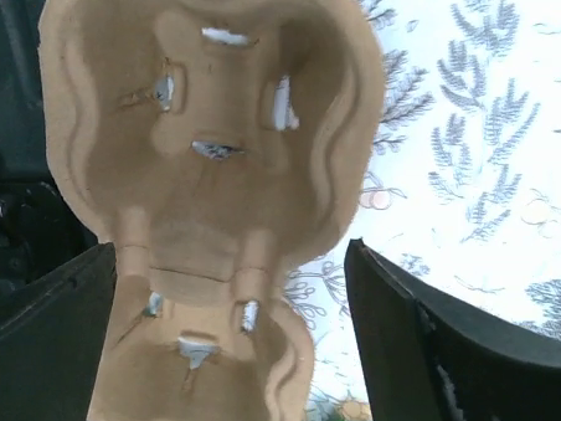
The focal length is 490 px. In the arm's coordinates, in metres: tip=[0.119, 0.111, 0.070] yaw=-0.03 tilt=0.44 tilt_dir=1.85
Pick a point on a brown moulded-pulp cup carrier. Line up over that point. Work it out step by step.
Brown moulded-pulp cup carrier: at (175, 37)
Where the gripper would land: (246, 199)
Gap right in the picture ≈ -0.030 m
Gap up in the picture ≈ 0.054 m
Picture right, in the arm's axes = (cos(yaw), sin(yaw)) = (cos(-0.03), sin(-0.03)) = (1.000, -0.030)
Picture up, in the arm's axes = (-sin(yaw), cos(yaw)) = (0.030, 1.000)
Move = gap right × picture right + gap up × picture up = -0.030 × (1.000, -0.030) + 0.054 × (0.030, 1.000) = (-0.028, 0.055) m
Goal = tip + move = (0.119, 0.111) + (-0.028, 0.055) = (0.091, 0.166) m
Length of the move = √((-0.028)² + 0.055²) = 0.062 m
Already lined up (within 0.02 m)? 0.062 ≥ 0.02, so no
